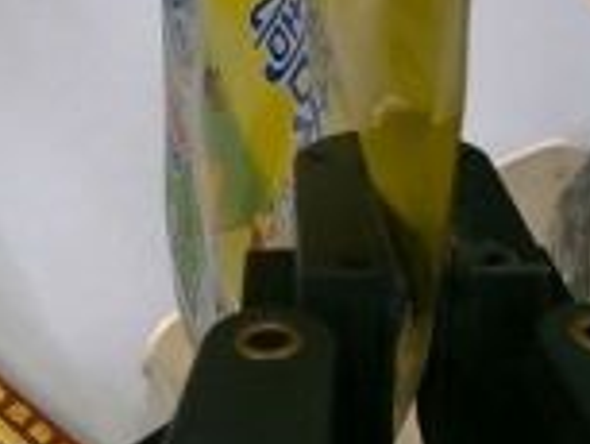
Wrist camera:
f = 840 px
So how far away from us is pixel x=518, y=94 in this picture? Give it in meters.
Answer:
I'd estimate 0.450 meters.
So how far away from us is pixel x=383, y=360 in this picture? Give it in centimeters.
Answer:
7.8 centimeters or so.
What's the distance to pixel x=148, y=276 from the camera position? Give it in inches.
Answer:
It's about 14.2 inches away.
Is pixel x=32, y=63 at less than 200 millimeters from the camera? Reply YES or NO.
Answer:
NO
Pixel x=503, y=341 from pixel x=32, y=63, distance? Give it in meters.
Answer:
Somewhere around 0.354 meters.
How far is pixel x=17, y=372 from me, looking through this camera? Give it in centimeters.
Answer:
Its depth is about 33.2 centimeters.
